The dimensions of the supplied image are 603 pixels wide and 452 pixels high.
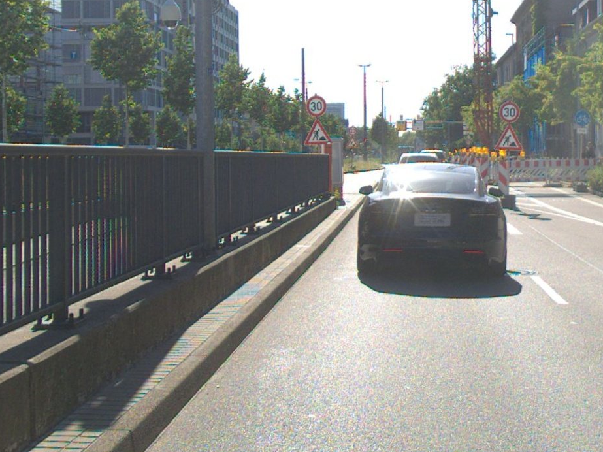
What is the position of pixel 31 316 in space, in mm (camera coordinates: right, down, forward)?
(-1404, 447, 5814)

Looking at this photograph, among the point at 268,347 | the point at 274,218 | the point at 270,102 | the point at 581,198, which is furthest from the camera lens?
the point at 270,102

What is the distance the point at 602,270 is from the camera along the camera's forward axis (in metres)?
14.7

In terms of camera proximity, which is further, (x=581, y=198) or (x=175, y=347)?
(x=581, y=198)

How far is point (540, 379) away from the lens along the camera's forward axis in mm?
7368

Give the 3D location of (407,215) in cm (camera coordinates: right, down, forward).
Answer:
(129, -12, 1285)

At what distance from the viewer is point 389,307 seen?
36.2ft

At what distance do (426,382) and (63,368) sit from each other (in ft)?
9.08

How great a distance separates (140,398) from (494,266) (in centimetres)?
744

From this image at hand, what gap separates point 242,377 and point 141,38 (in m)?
27.7

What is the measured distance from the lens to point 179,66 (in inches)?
1707

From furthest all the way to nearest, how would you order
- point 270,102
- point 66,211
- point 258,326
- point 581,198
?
point 270,102, point 581,198, point 258,326, point 66,211

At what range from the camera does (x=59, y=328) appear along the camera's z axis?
20.5 feet

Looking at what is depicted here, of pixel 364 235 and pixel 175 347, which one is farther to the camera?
pixel 364 235

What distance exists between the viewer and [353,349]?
8605 mm

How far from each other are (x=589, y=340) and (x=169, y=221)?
12.1 feet

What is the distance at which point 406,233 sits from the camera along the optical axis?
12902 mm

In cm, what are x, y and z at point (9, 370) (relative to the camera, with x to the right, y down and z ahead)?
(-135, 63, 518)

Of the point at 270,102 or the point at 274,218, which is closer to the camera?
the point at 274,218

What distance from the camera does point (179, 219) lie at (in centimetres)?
934

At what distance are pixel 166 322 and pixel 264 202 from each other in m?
6.78

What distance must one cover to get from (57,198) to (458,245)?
24.0 ft

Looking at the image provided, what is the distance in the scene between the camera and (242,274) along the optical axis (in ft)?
37.2
